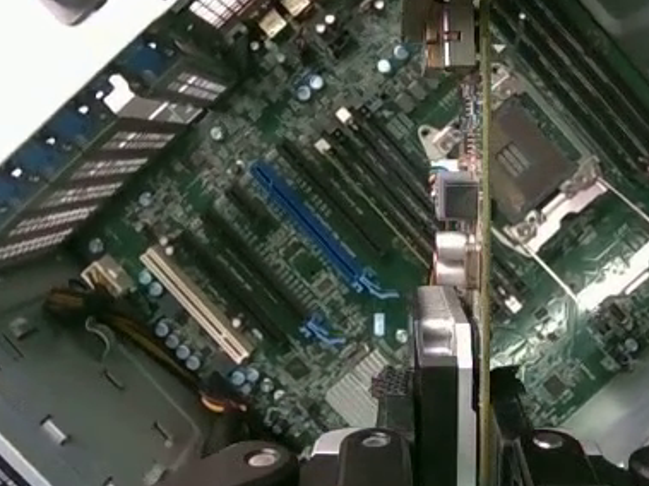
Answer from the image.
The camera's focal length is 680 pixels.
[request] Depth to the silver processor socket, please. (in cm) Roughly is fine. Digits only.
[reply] 39
